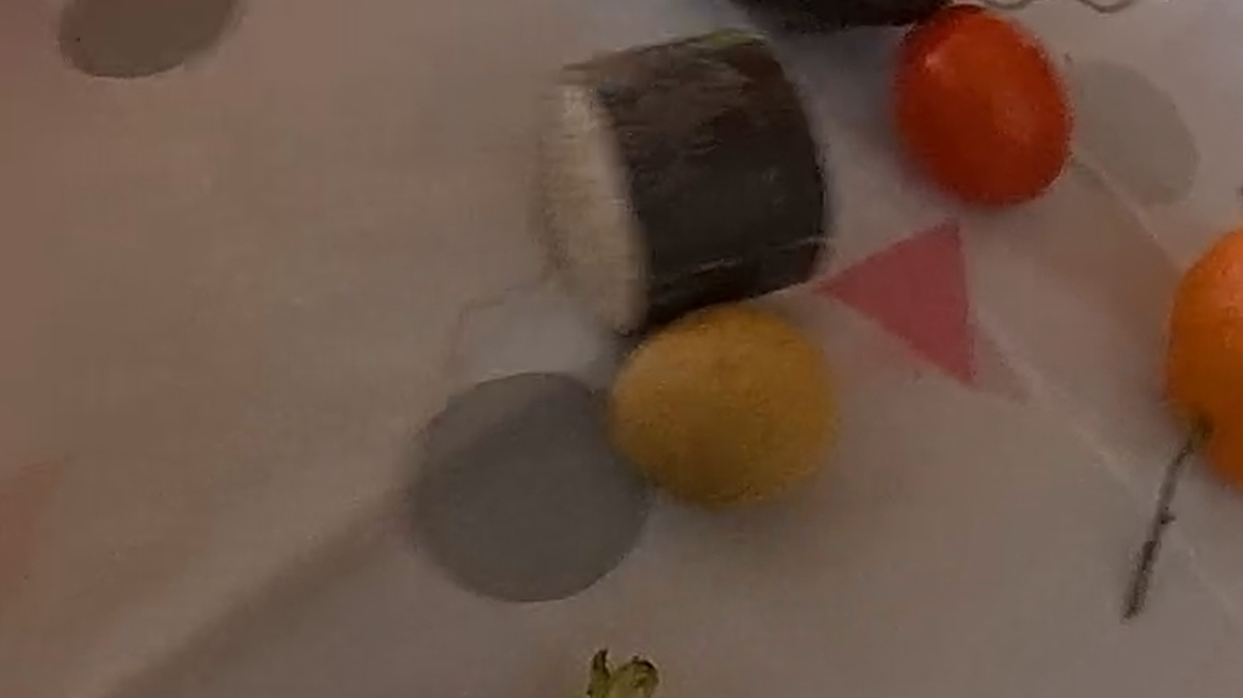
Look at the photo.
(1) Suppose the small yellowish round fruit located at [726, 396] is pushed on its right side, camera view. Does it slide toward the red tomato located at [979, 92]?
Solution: no
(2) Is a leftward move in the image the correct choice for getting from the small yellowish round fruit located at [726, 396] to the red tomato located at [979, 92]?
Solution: no
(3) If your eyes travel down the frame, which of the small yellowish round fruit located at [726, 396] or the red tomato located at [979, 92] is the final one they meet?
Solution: the small yellowish round fruit
